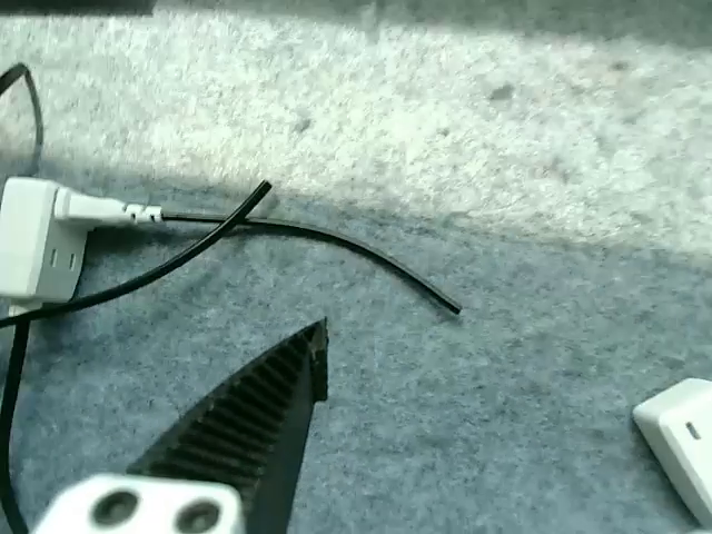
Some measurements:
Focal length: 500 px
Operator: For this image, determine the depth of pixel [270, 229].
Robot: 21.1 cm
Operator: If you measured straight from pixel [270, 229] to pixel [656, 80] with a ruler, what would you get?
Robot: 17.1 cm
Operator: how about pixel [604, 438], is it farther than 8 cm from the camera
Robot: yes
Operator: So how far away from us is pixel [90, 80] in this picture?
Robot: 22.8 cm
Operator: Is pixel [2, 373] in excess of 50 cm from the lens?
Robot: no
